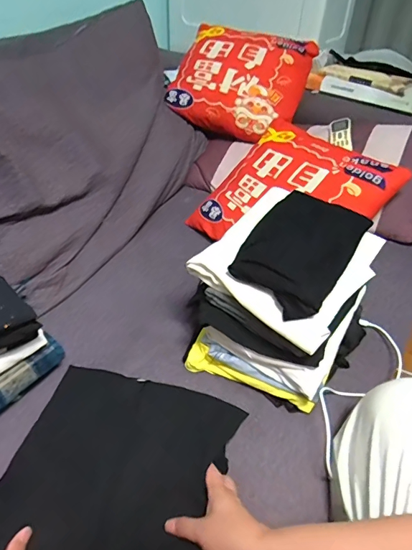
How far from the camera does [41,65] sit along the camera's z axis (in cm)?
88.7

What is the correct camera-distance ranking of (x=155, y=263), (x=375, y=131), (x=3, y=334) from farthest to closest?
1. (x=375, y=131)
2. (x=155, y=263)
3. (x=3, y=334)

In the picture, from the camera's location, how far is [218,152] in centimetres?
112.8

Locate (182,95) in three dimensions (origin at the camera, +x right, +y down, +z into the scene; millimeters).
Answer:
(-61, -469, 1078)

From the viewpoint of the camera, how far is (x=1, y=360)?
1.974 feet

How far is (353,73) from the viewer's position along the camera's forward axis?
1.121 metres

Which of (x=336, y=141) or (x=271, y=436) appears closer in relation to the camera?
(x=271, y=436)

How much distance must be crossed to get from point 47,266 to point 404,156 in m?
0.847

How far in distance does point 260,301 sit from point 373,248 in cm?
24.6

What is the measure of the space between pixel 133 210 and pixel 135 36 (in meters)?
0.468

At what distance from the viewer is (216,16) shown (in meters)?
1.424

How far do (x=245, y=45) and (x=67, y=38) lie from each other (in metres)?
0.450

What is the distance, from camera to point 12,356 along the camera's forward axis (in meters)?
0.618

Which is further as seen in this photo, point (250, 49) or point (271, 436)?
point (250, 49)

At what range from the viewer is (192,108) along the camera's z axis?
42.62 inches

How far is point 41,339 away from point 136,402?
7.48 inches

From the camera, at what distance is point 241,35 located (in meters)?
1.120

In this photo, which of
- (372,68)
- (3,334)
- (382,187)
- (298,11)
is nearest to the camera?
(3,334)

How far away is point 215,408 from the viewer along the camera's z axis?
2.063 ft

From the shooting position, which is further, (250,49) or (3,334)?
(250,49)

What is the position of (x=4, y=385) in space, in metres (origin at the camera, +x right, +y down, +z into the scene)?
(-0.303, 0.167, 0.619)

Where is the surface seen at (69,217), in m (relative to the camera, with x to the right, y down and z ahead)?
(-0.281, -0.118, 0.851)

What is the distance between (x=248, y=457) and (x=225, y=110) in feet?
2.714
